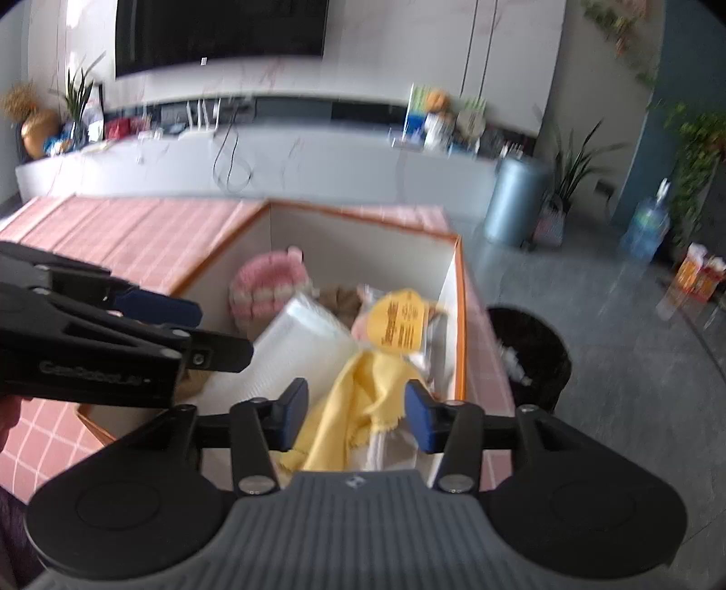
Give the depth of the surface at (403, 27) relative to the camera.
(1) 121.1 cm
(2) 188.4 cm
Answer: (1)
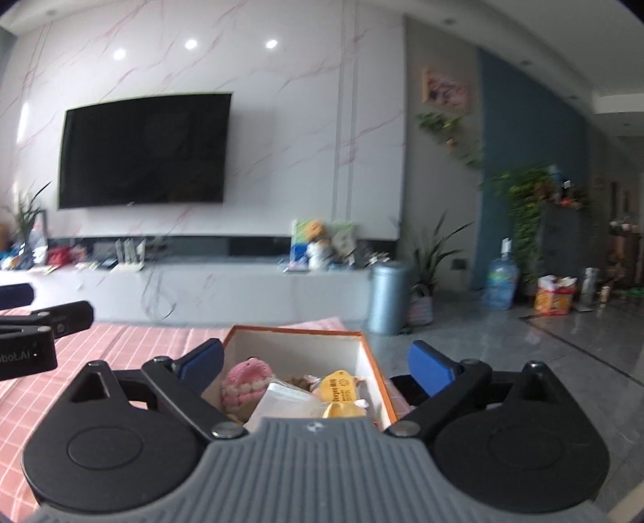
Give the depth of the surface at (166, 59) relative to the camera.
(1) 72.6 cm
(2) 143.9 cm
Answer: (2)
